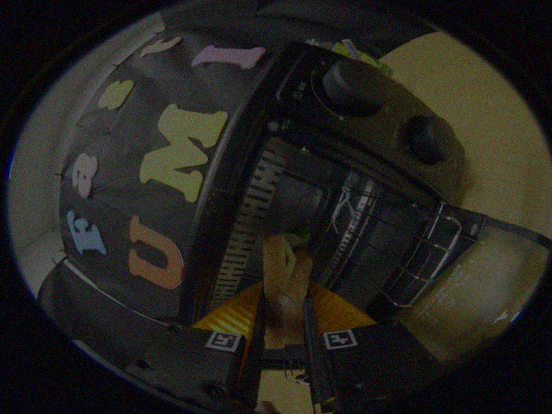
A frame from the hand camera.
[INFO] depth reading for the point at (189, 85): 0.521 m
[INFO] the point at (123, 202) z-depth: 0.600 m
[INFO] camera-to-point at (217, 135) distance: 0.543 m
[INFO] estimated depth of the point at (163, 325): 0.575 m
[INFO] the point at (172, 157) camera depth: 0.571 m
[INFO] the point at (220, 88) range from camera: 0.508 m
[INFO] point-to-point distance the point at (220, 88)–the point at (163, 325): 1.141 m
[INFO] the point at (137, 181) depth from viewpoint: 0.591 m
